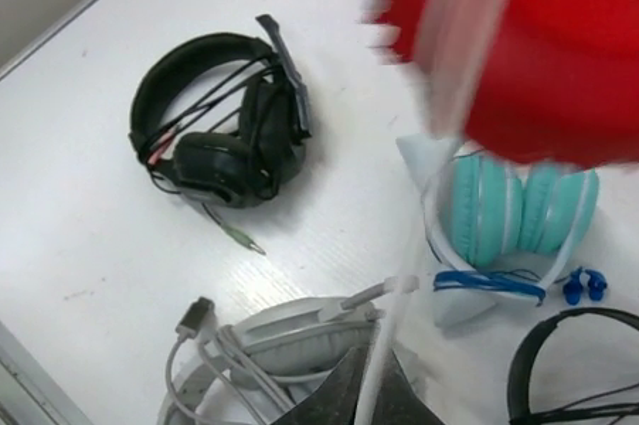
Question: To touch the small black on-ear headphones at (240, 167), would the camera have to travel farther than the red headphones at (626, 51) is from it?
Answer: yes

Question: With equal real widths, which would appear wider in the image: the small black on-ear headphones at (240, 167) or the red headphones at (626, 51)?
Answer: the red headphones

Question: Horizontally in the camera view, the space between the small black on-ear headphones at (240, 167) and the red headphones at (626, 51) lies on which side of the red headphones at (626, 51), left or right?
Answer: left

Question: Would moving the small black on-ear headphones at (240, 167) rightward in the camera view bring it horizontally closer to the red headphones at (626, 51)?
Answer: yes

